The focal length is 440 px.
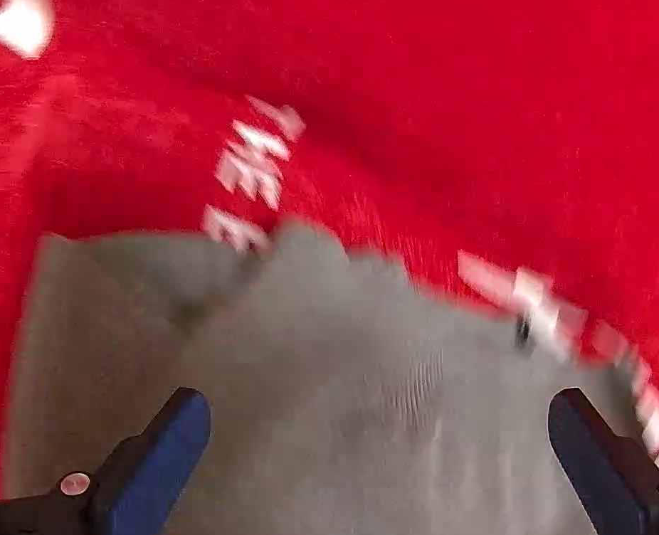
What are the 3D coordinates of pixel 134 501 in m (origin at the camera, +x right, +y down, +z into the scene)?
(-0.040, 0.046, 0.072)

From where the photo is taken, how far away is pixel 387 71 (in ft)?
0.609

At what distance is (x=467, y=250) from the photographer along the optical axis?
284 millimetres

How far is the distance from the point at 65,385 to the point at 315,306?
4.73 inches

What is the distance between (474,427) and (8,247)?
0.841 feet

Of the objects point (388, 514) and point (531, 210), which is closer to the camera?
point (388, 514)

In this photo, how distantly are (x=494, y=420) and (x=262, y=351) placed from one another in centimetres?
14.3

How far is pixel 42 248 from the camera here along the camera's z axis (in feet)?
0.519

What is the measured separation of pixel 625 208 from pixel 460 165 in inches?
4.74

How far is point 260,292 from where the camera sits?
0.651 feet

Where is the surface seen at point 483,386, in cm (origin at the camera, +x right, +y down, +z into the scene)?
(9.1, 7.1, 24.2)

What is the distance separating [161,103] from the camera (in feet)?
0.742

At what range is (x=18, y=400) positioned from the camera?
0.126m

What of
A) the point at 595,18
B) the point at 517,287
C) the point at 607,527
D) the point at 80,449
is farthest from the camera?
the point at 517,287

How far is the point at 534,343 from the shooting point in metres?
0.290

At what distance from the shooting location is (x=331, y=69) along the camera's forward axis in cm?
18.9

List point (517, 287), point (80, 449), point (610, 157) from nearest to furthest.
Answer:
point (80, 449) → point (610, 157) → point (517, 287)

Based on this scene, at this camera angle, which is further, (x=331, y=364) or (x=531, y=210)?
(x=531, y=210)

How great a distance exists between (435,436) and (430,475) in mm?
22

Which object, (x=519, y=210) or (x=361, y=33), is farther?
(x=519, y=210)

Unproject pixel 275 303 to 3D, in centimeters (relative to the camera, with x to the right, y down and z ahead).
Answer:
(-2.5, 1.6, 19.9)

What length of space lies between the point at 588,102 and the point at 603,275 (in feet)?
0.471

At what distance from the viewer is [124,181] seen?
0.215m
